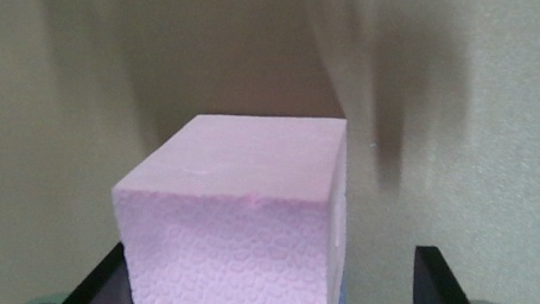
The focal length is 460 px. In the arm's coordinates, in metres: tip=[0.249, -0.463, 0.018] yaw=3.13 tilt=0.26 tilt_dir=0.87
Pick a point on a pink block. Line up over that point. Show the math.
Pink block: at (229, 215)
Spot straight below the gripper: (279, 269)
Offset right in the image ≈ -0.003 m
Offset up in the image ≈ 0.043 m
Image right, in the arm's axes = (cos(yaw), sin(yaw)) = (cos(3.13), sin(3.13)) = (-1.000, 0.012)
Image up, in the arm's axes = (-sin(yaw), cos(yaw)) = (-0.012, -1.000)
Move = offset right · image right + offset up · image up = -0.003 · (-1.000, 0.012) + 0.043 · (-0.012, -1.000) = (0.002, -0.043) m
Goal = tip + move = (0.249, -0.463) + (0.002, -0.043) = (0.251, -0.506) m
Distance to move = √(0.002² + (-0.043)²) = 0.043 m
Lined up before the move (within 0.02 m)? 0.043 ≥ 0.02, so no
